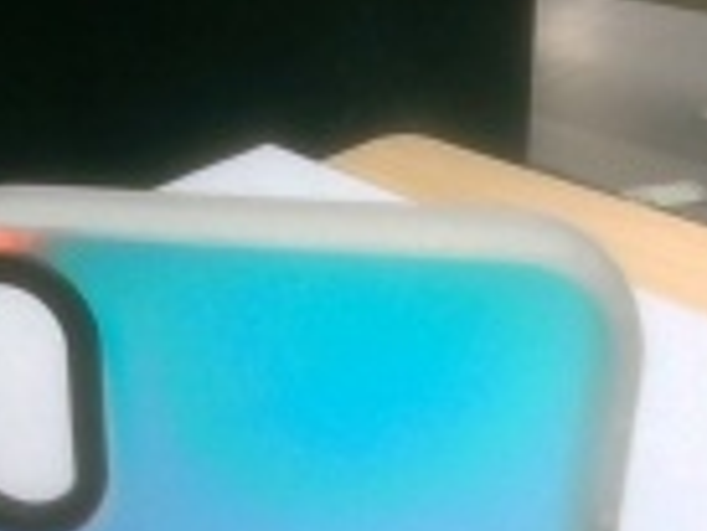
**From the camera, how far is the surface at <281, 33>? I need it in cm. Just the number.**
140.0

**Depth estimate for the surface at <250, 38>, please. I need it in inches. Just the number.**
53.3

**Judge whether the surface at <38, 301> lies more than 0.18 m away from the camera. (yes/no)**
No.

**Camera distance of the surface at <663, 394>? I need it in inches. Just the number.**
15.8

